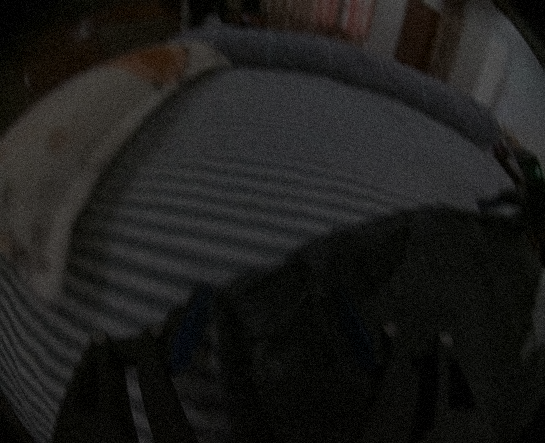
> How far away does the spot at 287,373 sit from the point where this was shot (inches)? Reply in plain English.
The distance between the camera and the spot at 287,373 comes out to 3.4 inches.
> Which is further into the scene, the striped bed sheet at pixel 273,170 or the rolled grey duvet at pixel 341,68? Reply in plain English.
Out of the striped bed sheet at pixel 273,170 and the rolled grey duvet at pixel 341,68, the one further from the camera is the rolled grey duvet.
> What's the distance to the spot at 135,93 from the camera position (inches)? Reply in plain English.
The camera depth at the spot at 135,93 is 6.0 inches.
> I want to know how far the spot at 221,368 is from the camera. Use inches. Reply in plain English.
Along the camera's viewing axis, the spot at 221,368 is 3.5 inches out.
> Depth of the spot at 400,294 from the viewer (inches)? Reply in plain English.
Along the camera's viewing axis, the spot at 400,294 is 4.7 inches out.
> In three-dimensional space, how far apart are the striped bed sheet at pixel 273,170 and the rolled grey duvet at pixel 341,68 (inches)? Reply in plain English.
The estimated distance from the rolled grey duvet at pixel 341,68 to the striped bed sheet at pixel 273,170 is 22.5 inches.
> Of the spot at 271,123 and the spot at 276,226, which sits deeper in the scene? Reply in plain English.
Of the spot at 271,123 and the spot at 276,226, the more remote from the camera is the spot at 271,123.
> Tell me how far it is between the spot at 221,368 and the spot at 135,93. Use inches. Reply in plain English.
Going straight from the spot at 221,368 to the spot at 135,93 covers 10.1 inches.
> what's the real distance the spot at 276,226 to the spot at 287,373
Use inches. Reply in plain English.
A straight line from the spot at 276,226 to the spot at 287,373 would be 3.7 inches long.
